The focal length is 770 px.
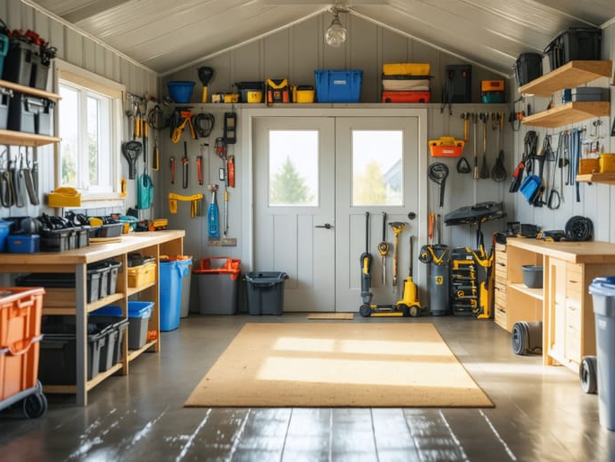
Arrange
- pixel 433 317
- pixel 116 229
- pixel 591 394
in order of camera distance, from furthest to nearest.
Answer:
pixel 433 317 → pixel 116 229 → pixel 591 394

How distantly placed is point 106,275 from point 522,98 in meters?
5.08

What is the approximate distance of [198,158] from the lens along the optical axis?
891cm

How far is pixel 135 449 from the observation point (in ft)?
13.3

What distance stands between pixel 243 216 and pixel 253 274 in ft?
2.27

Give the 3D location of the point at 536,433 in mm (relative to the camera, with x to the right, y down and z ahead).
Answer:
(1268, 1122, 4217)

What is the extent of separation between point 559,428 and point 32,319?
10.2 ft

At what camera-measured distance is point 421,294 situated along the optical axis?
882 cm

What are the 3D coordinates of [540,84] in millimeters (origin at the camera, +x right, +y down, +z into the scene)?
(2034, -1276, 6654)

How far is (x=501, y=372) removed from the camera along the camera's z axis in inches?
226

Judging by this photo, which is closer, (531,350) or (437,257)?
(531,350)

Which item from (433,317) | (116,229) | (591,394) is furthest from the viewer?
(433,317)

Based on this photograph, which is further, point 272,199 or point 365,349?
point 272,199

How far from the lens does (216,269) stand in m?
8.79

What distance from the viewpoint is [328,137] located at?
29.0ft

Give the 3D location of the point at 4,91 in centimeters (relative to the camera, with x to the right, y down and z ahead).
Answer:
(-183, -85, 473)

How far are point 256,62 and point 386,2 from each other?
203 cm

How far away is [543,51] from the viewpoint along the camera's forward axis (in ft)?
23.1

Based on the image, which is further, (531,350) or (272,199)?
(272,199)

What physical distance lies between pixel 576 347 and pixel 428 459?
1988 millimetres

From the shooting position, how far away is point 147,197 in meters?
8.36

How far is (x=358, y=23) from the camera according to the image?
894 cm

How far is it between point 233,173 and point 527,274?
147 inches
